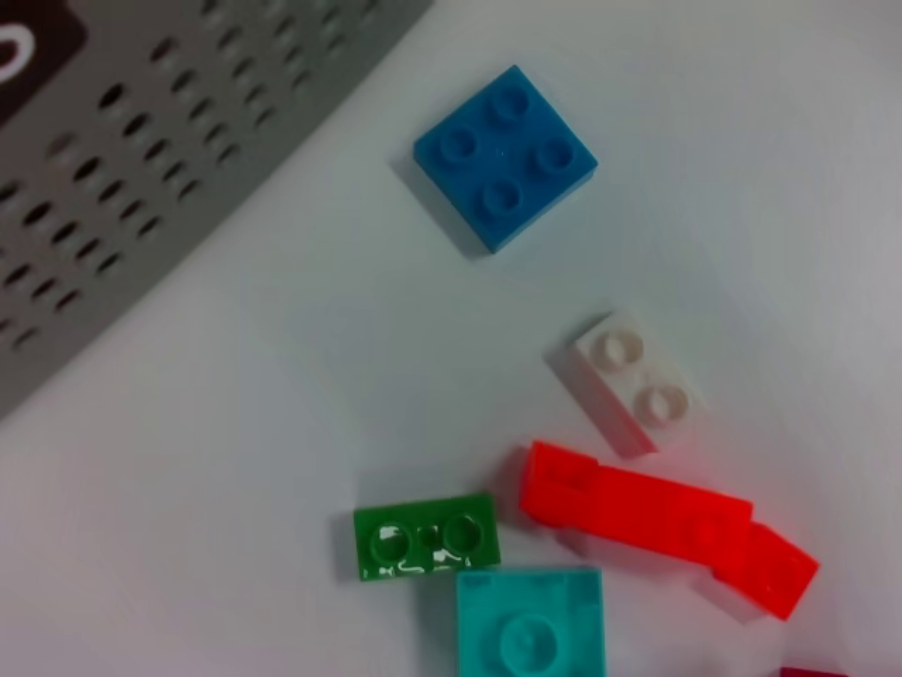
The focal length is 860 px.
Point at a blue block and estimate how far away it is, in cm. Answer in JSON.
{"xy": [506, 155], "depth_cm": 19.8}
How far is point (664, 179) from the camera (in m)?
0.21
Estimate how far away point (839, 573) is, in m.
0.20
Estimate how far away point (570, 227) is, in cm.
20.7
